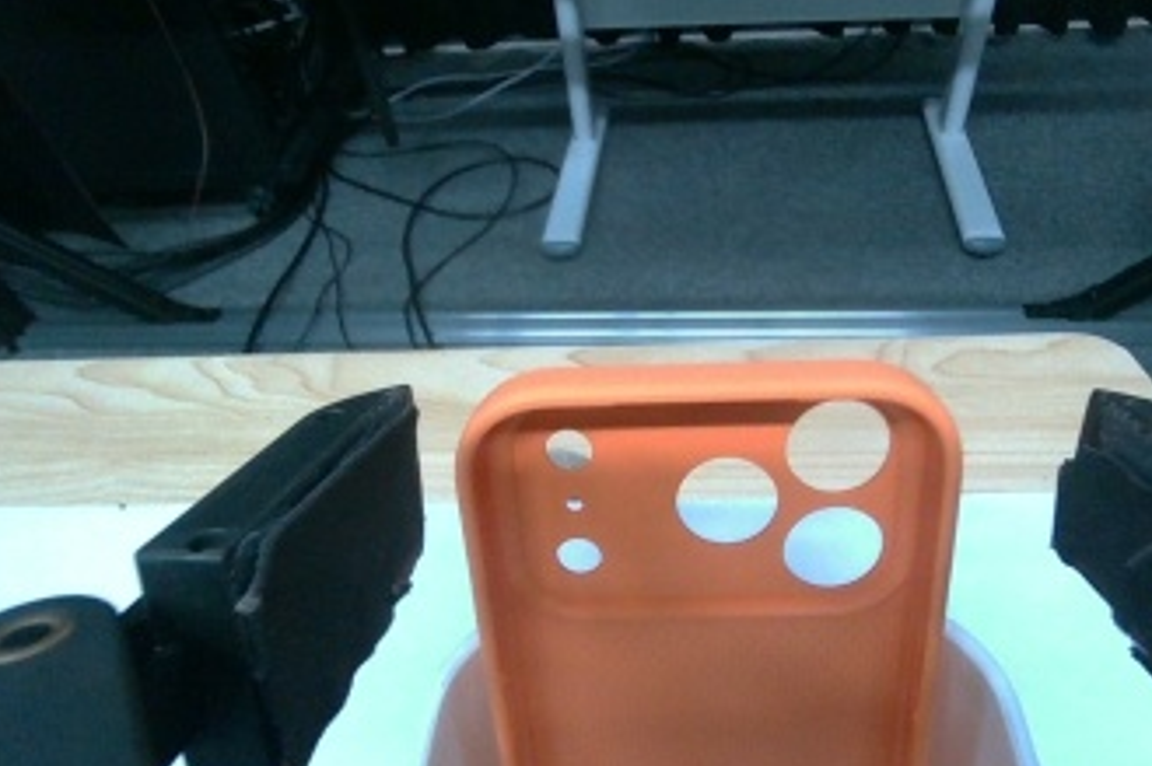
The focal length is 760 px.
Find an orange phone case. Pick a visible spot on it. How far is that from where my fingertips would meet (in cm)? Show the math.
Where the fingertips would meet: pixel (724, 431), depth ~ 11.2 cm
Orange phone case: pixel (712, 666), depth ~ 13.5 cm
Ahead = object depth - fingertip depth = 13.5 - 11.2 = 2.3 cm
Right of the fingertips ~ 0.0 cm
Down from the fingertips ~ 4.3 cm
Straight-line distance = sqrt(ahead**2 + right**2 + down**2) = sqrt(2.3**2 + 0.0**2 + 4.3**2) = 4.9 cm
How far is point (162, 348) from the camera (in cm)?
128.1
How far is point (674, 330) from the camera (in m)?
1.25
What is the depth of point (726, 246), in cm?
138.9
